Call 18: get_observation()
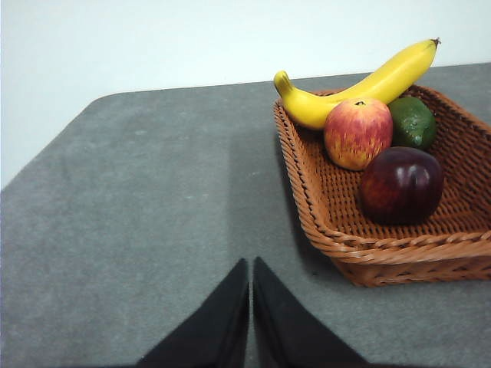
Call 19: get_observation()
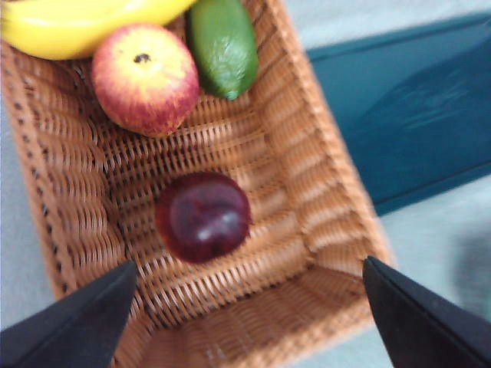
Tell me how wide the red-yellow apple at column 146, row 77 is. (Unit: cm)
approx. 7 centimetres
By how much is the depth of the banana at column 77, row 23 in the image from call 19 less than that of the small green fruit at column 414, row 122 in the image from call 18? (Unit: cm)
14 centimetres
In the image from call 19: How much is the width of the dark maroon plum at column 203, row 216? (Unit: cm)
approx. 6 centimetres
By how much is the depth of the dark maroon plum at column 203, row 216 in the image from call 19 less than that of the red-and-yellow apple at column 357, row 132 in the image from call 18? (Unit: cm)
13 centimetres
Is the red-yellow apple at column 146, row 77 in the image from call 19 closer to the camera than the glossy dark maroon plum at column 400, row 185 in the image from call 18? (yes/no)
yes
